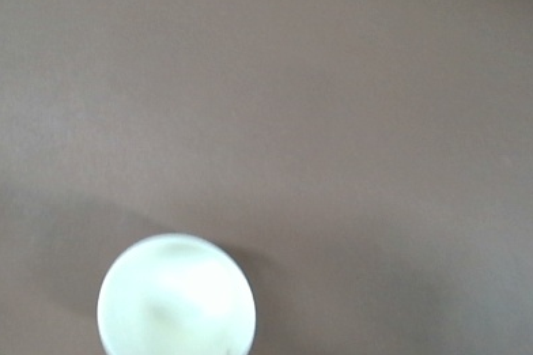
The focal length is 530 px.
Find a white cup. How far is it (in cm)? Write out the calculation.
Position in the image: (176, 312)
Edge pixels: (98, 315), (254, 315)
Size in the image = 254 − 98 = 156 px
Actual size ≈ 7.7 cm
Distance = focal length × actual size ÷ size in the image = 530 × 7.7 ÷ 156 = 26.2 cm
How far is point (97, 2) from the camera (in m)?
0.344
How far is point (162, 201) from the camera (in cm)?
34.1
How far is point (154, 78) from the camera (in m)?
0.343
